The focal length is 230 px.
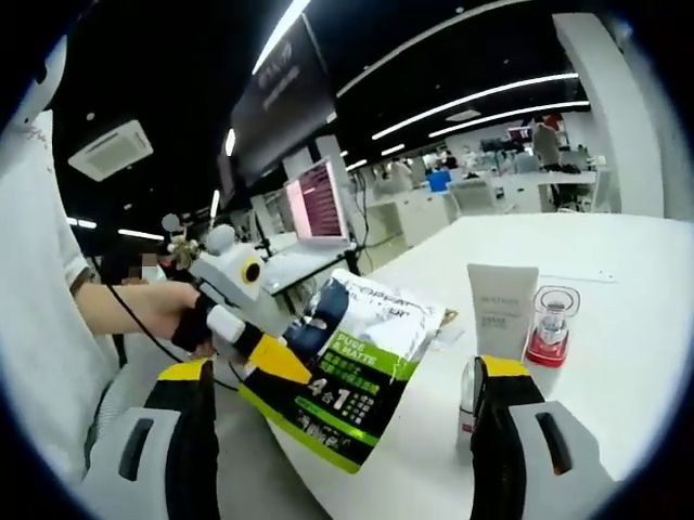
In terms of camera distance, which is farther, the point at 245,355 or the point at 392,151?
the point at 392,151

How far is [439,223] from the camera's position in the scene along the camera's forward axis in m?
2.545

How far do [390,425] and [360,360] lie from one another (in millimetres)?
159

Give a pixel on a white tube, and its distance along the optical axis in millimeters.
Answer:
(499,309), 147 millimeters

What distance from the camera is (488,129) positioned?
3.878 meters

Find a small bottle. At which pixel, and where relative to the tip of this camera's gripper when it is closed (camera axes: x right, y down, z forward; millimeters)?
(467, 392), offset (86, 47, 11)

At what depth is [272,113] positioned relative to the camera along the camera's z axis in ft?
1.811

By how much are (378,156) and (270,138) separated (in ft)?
16.736

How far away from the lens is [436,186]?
2.614m

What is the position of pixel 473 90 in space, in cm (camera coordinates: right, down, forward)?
(263.3, -345.9, 311.0)

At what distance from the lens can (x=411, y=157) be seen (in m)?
5.097

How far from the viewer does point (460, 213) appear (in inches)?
76.18

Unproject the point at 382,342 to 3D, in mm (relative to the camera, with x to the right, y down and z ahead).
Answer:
(29, 60, 159)

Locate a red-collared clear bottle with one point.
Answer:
(549, 330)

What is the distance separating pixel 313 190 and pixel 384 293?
0.552 metres

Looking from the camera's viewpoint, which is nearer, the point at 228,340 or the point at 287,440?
the point at 228,340

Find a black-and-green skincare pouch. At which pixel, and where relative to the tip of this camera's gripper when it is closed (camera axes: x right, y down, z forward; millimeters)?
(352, 363), offset (-4, 19, 27)

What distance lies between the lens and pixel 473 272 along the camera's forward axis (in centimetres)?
16.2

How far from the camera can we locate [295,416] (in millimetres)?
137

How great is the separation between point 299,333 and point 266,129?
0.671 metres

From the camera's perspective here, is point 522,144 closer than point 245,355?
No
